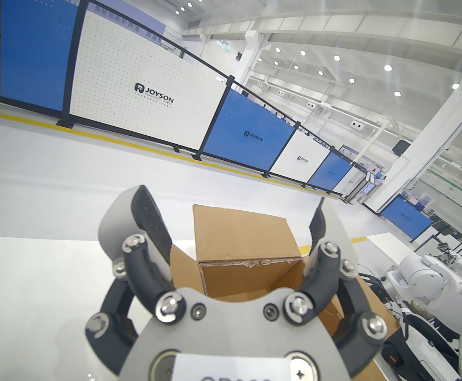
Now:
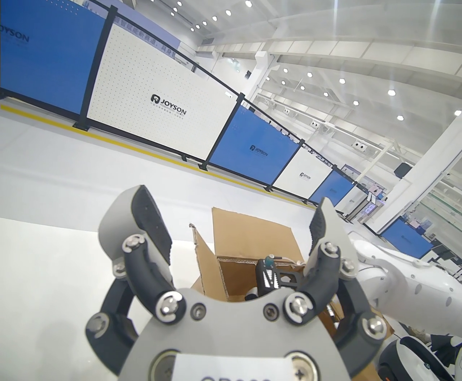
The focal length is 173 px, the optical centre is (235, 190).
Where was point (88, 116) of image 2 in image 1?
[70, 112]
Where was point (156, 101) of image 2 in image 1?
[141, 90]
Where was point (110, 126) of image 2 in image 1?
[95, 121]
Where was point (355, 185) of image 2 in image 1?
[353, 166]
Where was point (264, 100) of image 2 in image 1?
[257, 83]
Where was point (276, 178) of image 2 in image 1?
[273, 163]
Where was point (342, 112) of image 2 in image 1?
[338, 91]
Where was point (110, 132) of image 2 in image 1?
[96, 128]
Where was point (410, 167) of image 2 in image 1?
[408, 144]
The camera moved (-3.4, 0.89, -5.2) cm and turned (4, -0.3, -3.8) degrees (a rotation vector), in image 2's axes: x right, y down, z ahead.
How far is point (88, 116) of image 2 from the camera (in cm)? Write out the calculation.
Same point in image 1: (70, 112)
Lens distortion: too large to triangulate
Depth ≈ 172.3 cm
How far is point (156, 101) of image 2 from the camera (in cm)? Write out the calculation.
Same point in image 1: (141, 90)
Lens distortion: small
With the camera's turn undone = (141, 90) rotated by (-4, 0.3, 3.8) degrees = (152, 100)
Shift in x = 152 - 156 = -4 px, too small to triangulate
Depth ≈ 187.5 cm
